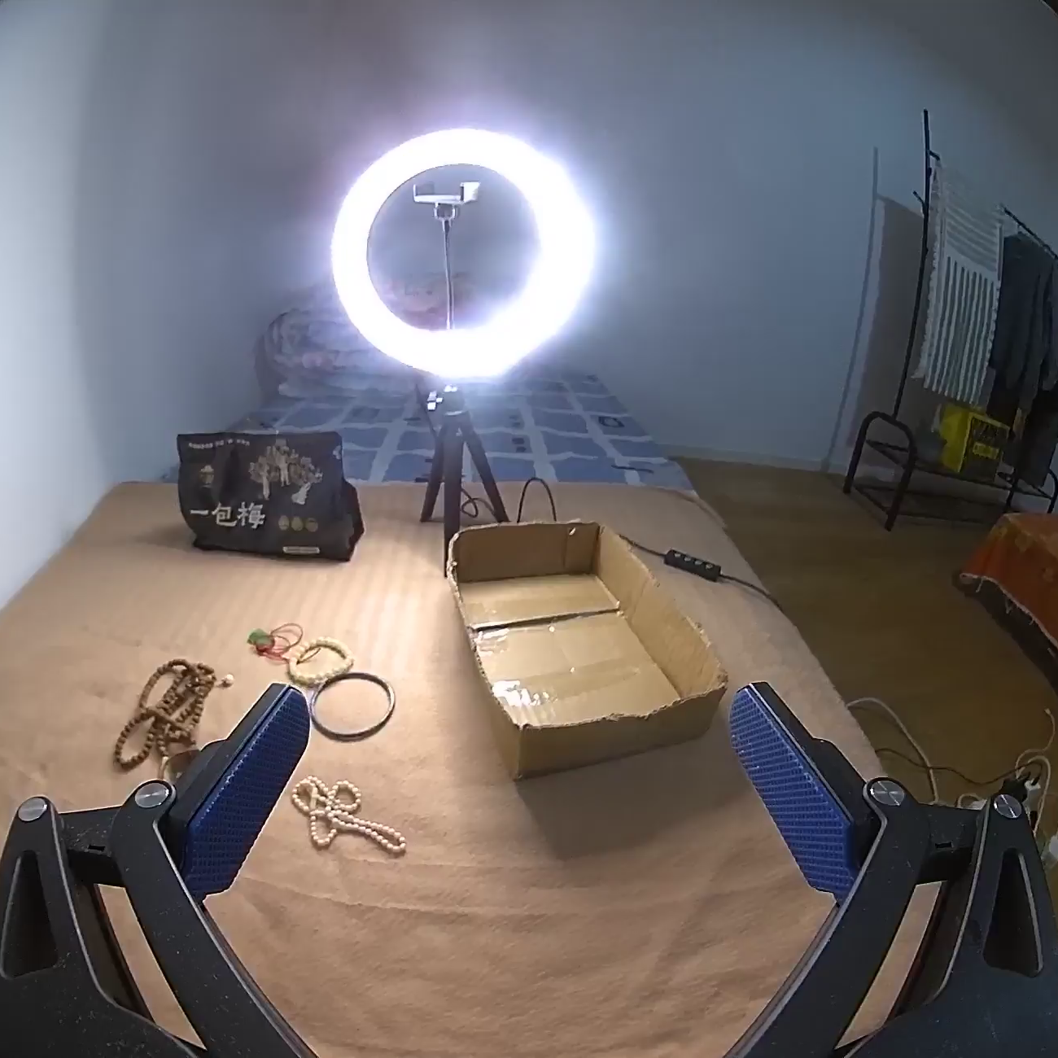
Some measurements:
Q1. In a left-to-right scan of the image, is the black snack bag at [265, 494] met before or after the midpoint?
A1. before

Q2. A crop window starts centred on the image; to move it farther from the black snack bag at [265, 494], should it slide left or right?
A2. right

